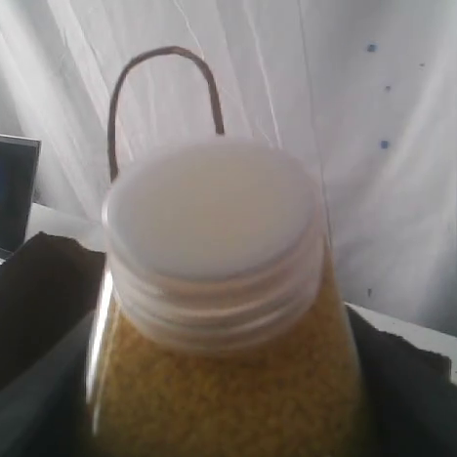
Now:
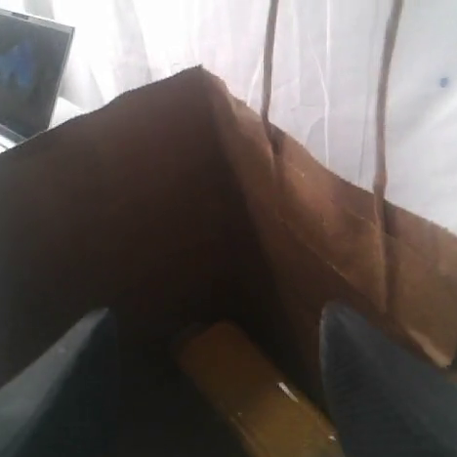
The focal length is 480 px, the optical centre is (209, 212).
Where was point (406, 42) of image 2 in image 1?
[343, 113]
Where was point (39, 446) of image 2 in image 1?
on the gripper
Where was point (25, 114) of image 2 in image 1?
[2, 226]
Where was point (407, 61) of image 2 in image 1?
[348, 129]
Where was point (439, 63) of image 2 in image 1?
[377, 128]
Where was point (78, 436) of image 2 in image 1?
on the gripper
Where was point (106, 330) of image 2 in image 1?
on the gripper
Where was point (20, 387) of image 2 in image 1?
on the gripper
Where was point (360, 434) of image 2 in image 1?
on the gripper
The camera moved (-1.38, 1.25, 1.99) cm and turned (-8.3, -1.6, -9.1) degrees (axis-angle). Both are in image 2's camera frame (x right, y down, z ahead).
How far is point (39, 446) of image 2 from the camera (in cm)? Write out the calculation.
Same point in image 1: it moves with the camera, so can't triangulate
Depth: about 7.2 cm
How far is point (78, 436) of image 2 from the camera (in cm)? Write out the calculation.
Same point in image 1: it moves with the camera, so can't triangulate
Depth: about 9.4 cm
